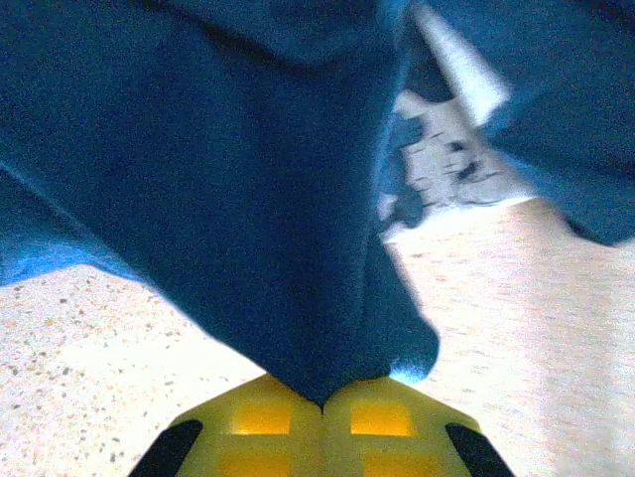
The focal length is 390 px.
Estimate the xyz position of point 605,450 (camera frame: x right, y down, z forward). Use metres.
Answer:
(0.248, 0.183, 0.329)

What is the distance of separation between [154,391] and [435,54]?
0.230 meters

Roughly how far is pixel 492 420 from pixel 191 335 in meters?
0.225

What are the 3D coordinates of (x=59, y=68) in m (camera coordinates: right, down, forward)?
(-0.100, -0.066, 0.148)

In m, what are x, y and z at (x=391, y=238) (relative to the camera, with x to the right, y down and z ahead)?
(0.042, 0.000, 0.220)

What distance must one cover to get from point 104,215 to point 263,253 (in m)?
0.065

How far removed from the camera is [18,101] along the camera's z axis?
0.466 feet

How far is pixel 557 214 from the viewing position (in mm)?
261

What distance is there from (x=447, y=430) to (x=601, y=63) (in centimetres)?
23.1

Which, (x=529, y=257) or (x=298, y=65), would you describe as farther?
(x=529, y=257)

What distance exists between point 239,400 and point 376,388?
0.026m

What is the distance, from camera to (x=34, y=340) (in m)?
0.174

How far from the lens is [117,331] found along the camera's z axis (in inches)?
7.30

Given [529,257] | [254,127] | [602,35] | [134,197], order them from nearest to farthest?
1. [134,197]
2. [254,127]
3. [602,35]
4. [529,257]

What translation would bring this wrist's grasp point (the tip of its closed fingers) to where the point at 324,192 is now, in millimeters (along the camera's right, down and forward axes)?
(1, -51, 49)

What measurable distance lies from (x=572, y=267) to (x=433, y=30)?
0.641ft

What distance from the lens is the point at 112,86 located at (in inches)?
6.04

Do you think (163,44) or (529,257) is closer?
(163,44)

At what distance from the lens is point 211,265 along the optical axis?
132 millimetres

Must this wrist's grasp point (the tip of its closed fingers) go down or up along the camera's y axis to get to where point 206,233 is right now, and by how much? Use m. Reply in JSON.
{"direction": "up", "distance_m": 0.036}

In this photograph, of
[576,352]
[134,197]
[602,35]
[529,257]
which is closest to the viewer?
[134,197]

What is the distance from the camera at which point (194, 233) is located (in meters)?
0.141

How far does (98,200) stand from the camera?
5.70 inches

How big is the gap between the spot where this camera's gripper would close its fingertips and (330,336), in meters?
0.011

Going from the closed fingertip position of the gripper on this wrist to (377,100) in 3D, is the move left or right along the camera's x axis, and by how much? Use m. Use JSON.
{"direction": "right", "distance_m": 0.027}

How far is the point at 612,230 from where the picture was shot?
0.234 meters
